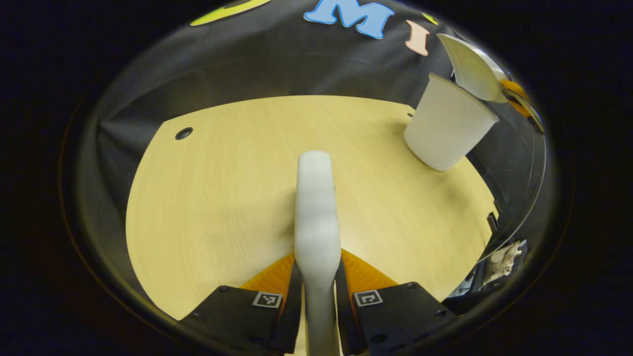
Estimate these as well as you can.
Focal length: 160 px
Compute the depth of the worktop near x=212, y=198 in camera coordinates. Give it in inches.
8.9 inches
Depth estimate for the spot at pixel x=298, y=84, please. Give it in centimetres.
46.7 centimetres
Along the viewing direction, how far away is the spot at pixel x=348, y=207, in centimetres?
25.3 centimetres
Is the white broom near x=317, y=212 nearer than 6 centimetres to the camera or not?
no
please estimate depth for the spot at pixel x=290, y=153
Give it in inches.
12.3 inches
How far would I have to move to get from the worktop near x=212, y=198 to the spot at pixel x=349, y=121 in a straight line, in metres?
0.412 metres
